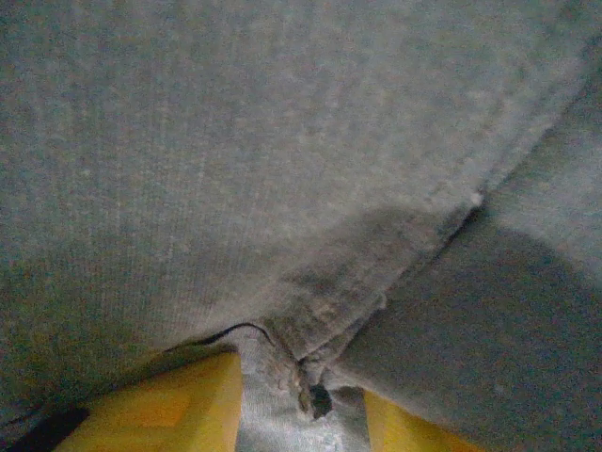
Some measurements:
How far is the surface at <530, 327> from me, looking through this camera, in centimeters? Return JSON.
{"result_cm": 6.1}

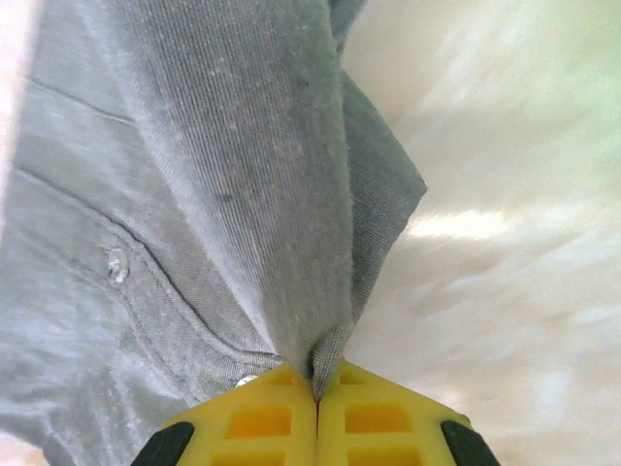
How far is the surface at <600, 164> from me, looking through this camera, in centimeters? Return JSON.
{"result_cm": 19.4}

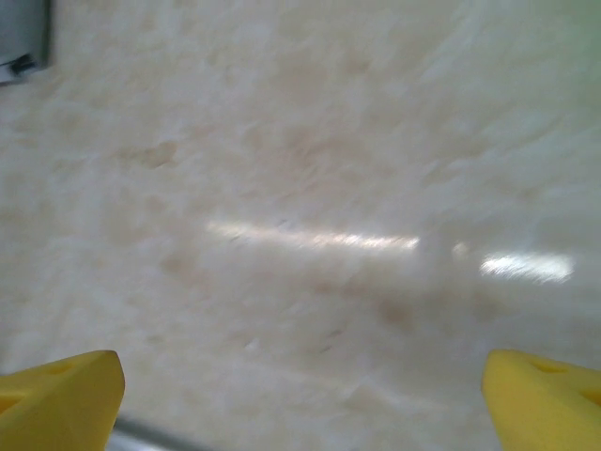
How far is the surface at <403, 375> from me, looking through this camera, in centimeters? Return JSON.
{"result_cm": 29.2}

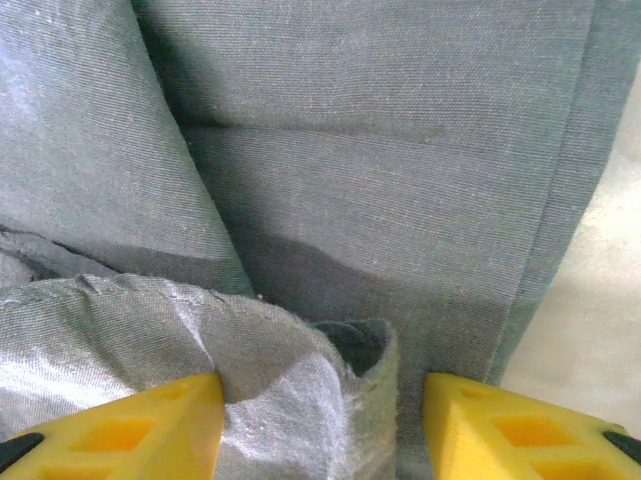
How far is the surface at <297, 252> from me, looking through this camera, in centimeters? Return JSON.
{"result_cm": 9.8}

